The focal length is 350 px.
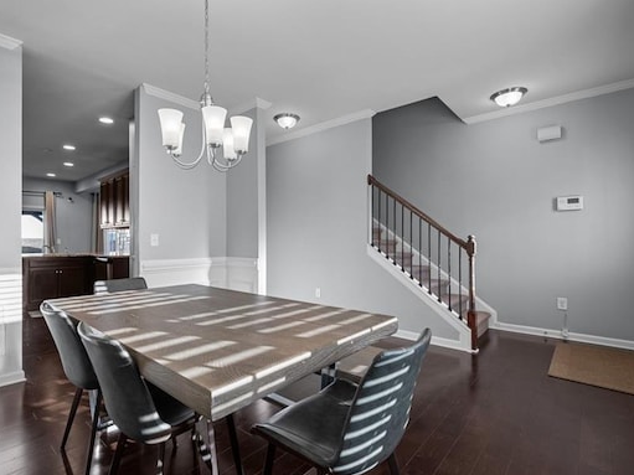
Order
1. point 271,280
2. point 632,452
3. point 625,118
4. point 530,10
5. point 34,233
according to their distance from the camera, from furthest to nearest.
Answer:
point 34,233, point 271,280, point 625,118, point 530,10, point 632,452

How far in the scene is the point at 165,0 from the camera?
226 centimetres

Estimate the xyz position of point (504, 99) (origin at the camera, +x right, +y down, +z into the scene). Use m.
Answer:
(1.99, -1.48, 3.89)

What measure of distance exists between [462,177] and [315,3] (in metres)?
3.26

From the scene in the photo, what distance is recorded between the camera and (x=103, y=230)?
726cm

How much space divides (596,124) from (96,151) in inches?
283

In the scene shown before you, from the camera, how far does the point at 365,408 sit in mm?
1051

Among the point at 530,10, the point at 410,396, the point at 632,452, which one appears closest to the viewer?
the point at 410,396

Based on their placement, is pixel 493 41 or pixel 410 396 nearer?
pixel 410 396

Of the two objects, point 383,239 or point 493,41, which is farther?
point 383,239

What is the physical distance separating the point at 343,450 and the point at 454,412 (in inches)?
64.9

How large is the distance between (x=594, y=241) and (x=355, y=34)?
3.36 m

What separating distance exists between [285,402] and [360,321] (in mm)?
957

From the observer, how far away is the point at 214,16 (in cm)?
245

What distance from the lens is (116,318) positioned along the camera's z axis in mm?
1684

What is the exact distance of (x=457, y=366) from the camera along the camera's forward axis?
326cm

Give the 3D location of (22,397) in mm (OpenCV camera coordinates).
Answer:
(-2118, 1151, 2372)

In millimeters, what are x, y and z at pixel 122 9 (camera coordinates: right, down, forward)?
(-1356, -1584, 2307)

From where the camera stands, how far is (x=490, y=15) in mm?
2569

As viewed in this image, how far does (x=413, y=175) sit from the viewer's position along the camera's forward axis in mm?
5264

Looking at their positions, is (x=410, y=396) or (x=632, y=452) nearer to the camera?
(x=410, y=396)

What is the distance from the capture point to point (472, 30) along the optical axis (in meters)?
2.75

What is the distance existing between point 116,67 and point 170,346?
298 centimetres
